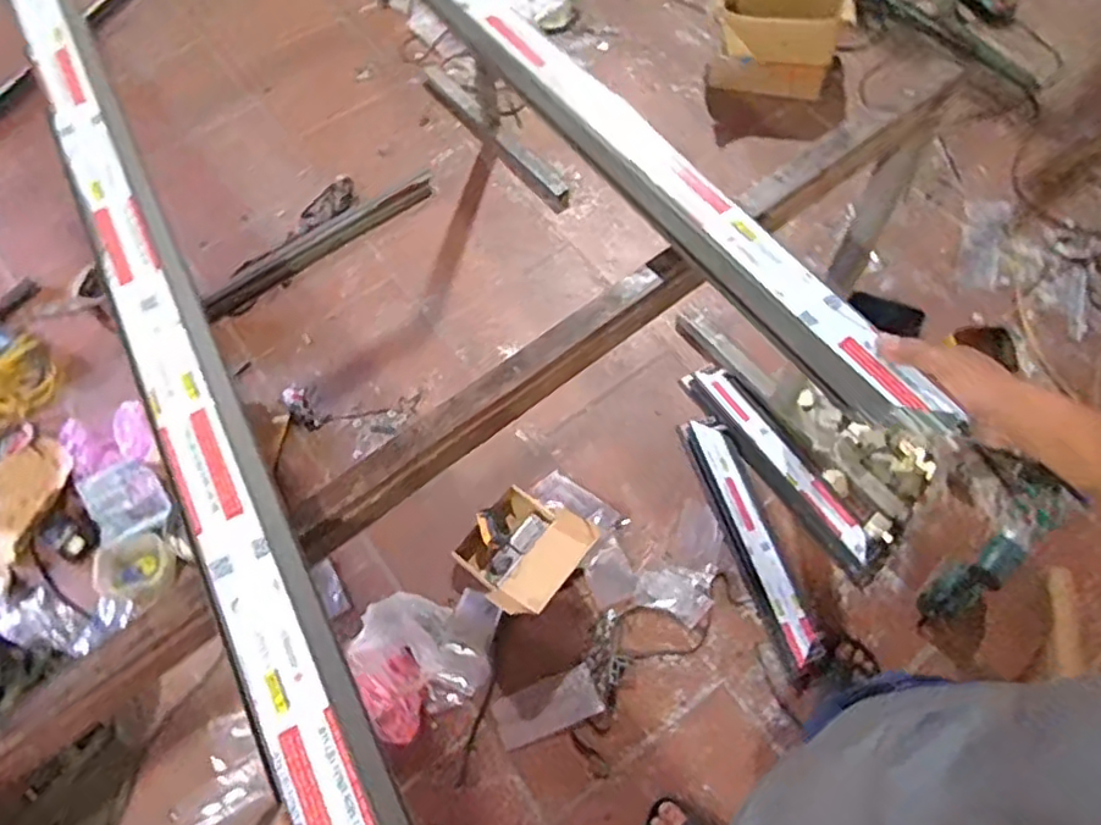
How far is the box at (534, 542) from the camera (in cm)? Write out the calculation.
Endpoints: (567, 509), (496, 606)
True size ≈ 23.6 cm
Size in the image = √((567 - 496)² + (606 - 509)²) = 120 px
Focal length ≈ 740 px
Depth = focal length × true size / size in the image = 740 × 23.6 / 120 = 145.5 cm
